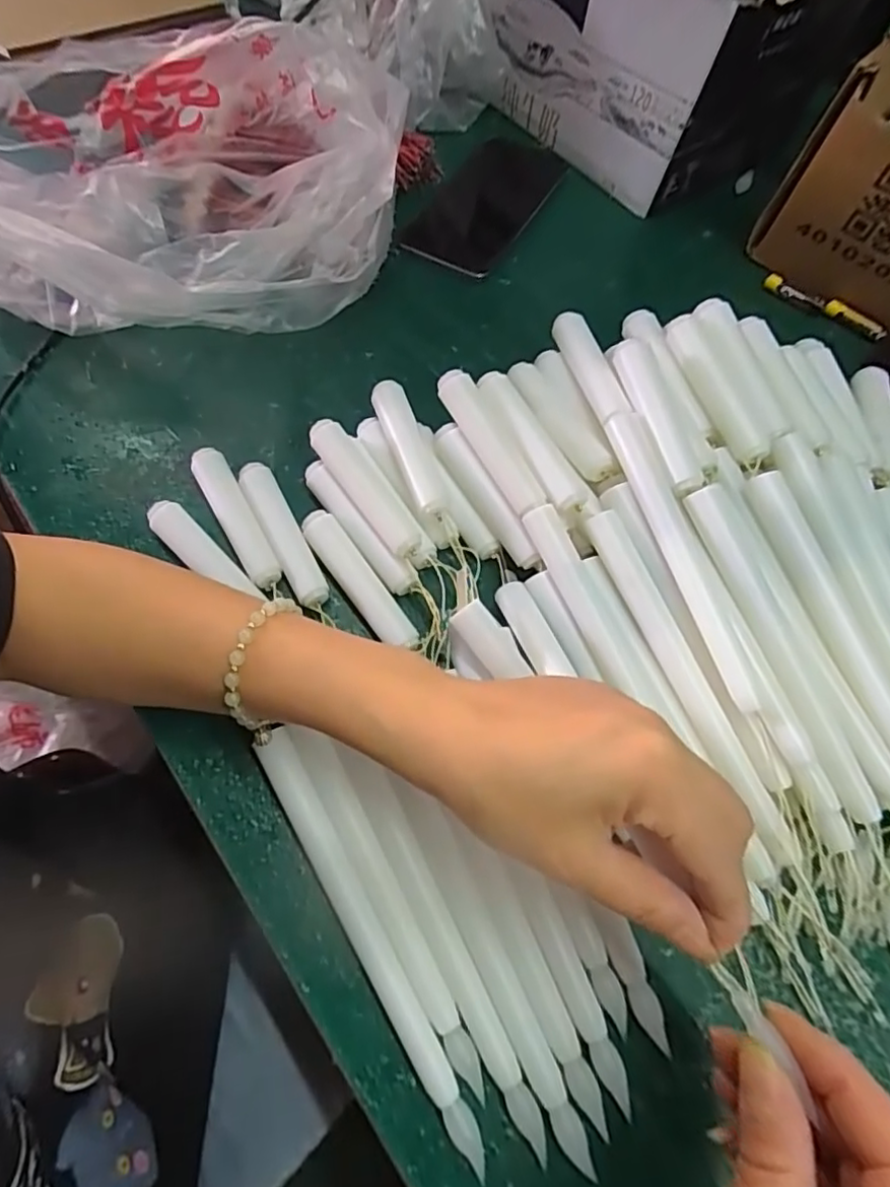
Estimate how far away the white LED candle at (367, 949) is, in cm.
25.9
